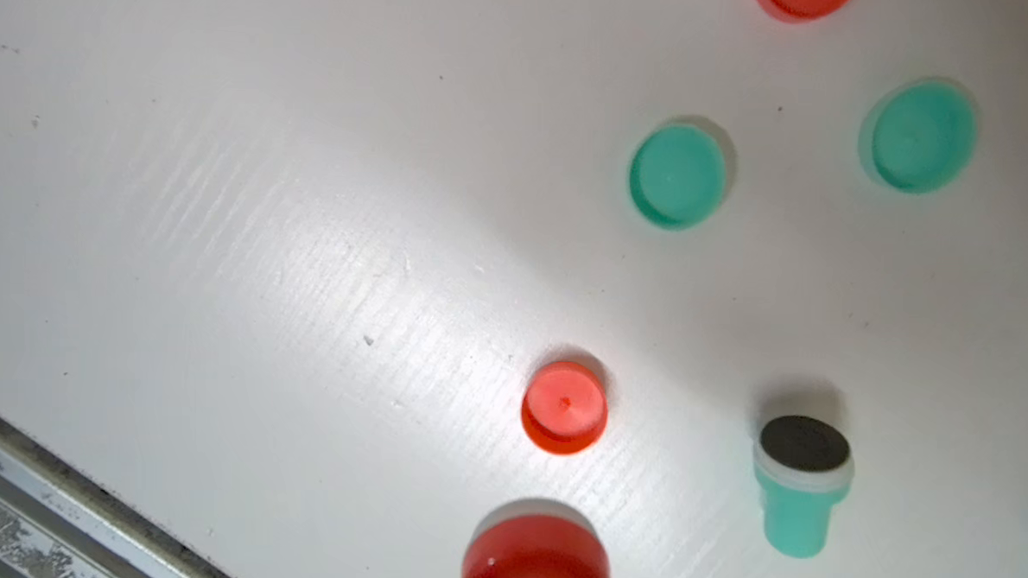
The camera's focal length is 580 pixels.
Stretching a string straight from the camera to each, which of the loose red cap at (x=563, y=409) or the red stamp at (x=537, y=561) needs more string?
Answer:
the loose red cap
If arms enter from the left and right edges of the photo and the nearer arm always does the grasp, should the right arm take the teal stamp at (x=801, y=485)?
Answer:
yes
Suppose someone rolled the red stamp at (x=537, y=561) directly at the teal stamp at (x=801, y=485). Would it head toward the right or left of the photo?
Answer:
right
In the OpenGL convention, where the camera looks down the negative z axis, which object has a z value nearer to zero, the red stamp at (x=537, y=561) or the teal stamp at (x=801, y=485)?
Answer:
the red stamp
